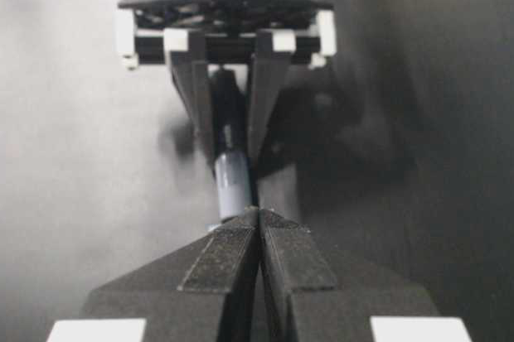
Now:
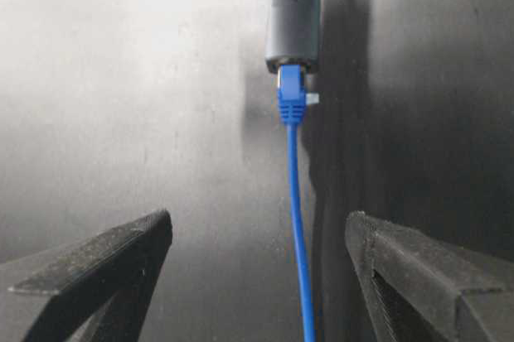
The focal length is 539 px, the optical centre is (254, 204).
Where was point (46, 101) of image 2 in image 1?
[32, 230]
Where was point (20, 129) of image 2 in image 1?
[11, 252]
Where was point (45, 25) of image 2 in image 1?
[31, 171]
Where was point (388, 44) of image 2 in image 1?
[284, 184]
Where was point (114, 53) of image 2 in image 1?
[84, 192]
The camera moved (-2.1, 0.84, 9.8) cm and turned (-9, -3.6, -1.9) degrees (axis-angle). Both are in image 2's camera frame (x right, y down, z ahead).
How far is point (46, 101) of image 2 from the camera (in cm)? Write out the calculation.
In image 1: (32, 230)
Lens distortion: small
Corrected for the turn = (32, 230) rotated by (9, 3.6, 1.9) degrees = (70, 139)
Disparity in y = 139 - 101 = 38 px
Pixels from centre = 139 - 204 = -65 px
Depth = (focal length * move down - pixels from centre * move ahead) / disparity = (539 * 0.84 - (-65) * 9.8) / 38 = (452.76 - (-637)) / 38 = 1089.76 / 38 = 28.7 cm
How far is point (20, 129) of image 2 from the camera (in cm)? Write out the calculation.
In image 1: (11, 252)
Lens distortion: small
Corrected for the turn = (11, 252) rotated by (9, 3.6, 1.9) degrees = (51, 160)
Disparity in x = 51 - 20 = 31 px
Pixels from centre = 51 - 254 = -203 px
Depth = (focal length * move right - pixels from centre * move ahead) / disparity = (539 * (-2.1) - (-203) * 9.8) / 31 = (-1131.9 - (-1989.4)) / 31 = 857.5 / 31 = 27.7 cm
